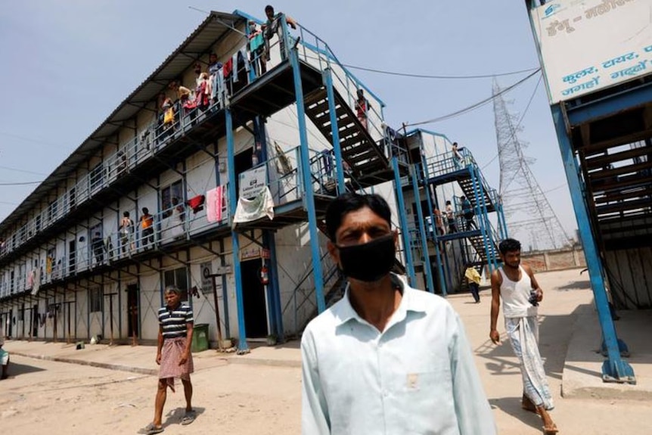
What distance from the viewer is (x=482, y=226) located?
51.0ft

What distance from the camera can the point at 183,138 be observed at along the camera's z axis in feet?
39.3

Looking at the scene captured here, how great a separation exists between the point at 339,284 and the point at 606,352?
7.69 metres

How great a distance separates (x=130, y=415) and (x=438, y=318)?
5.80 m

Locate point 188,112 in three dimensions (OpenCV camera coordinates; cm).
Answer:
(-479, -367, 1236)

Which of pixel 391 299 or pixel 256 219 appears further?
pixel 256 219

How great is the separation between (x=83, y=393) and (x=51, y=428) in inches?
85.8

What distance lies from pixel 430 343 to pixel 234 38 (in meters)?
12.9

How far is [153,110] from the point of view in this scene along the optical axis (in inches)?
619

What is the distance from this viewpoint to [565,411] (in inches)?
148

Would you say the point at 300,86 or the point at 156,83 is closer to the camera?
the point at 300,86

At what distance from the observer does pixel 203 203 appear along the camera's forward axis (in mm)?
12266

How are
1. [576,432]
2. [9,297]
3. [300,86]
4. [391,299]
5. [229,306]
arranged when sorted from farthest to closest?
[9,297]
[229,306]
[300,86]
[576,432]
[391,299]

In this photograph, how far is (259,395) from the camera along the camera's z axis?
18.6ft

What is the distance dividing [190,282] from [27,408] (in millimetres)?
6668

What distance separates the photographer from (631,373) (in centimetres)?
407

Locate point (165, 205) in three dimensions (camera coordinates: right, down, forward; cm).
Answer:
(-663, -50, 1460)

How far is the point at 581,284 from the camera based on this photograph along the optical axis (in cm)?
1488

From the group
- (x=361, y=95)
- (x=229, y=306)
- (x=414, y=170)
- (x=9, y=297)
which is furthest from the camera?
(x=9, y=297)

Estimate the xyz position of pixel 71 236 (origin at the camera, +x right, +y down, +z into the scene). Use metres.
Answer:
(-15.98, 1.19, 22.23)

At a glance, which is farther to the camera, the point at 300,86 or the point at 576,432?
the point at 300,86

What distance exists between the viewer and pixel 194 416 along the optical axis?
4918 millimetres

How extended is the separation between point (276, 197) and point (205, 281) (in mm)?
3975
